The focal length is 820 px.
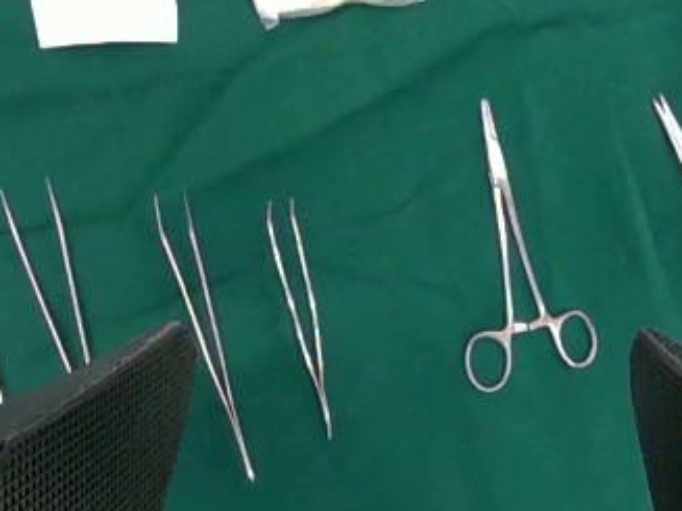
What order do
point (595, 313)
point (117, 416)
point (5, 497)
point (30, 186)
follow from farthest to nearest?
point (595, 313) > point (30, 186) > point (117, 416) > point (5, 497)

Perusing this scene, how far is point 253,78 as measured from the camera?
35.4 centimetres

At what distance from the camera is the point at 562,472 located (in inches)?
15.27

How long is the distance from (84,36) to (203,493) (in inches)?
7.21

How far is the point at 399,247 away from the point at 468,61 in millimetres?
101

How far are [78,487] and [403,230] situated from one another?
0.274 metres

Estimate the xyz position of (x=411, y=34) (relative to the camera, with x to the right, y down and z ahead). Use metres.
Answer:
(0.034, -0.105, 0.384)

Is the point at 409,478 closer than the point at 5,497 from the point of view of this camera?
No

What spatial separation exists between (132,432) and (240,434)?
0.214m

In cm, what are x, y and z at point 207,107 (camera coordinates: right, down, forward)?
(-5.4, -6.1, 34.6)

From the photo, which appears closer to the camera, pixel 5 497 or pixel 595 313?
pixel 5 497

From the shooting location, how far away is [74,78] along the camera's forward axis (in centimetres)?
32.8

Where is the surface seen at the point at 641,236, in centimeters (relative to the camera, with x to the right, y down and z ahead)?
(16.1, -1.0, 42.2)

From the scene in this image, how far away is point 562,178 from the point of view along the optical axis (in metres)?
0.408

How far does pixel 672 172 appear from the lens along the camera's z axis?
436 mm

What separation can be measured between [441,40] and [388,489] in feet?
0.688

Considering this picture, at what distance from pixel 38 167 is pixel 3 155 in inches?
0.49

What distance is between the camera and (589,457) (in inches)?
15.53

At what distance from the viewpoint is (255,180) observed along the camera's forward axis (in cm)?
35.0

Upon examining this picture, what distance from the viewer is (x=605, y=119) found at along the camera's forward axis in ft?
1.389

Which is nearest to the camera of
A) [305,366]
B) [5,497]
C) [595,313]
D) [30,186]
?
[5,497]

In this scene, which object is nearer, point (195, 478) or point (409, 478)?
point (195, 478)

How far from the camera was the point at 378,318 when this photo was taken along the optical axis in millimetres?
363
